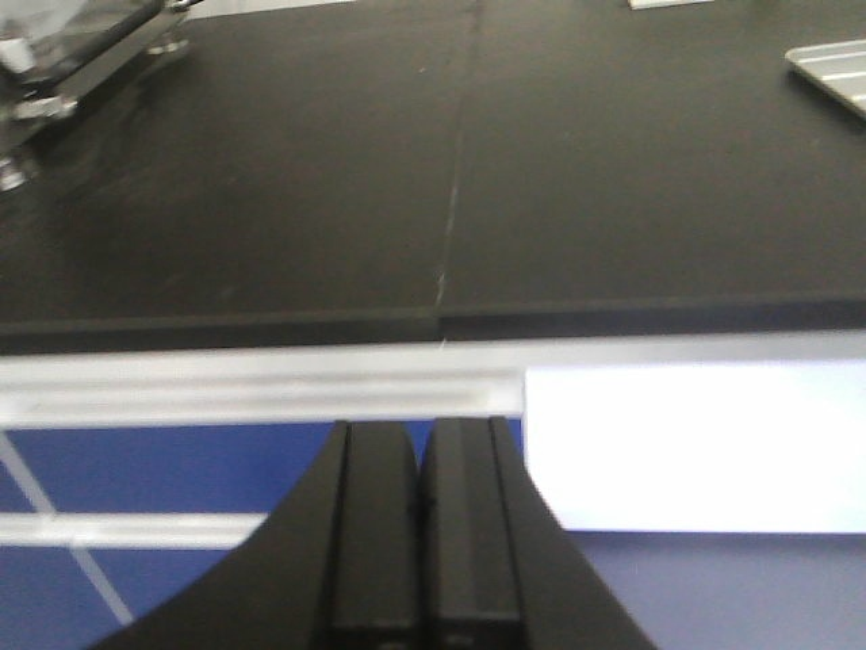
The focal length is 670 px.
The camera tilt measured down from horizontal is 39 degrees.
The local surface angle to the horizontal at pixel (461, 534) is 21 degrees.
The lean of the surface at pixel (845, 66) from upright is 87 degrees.
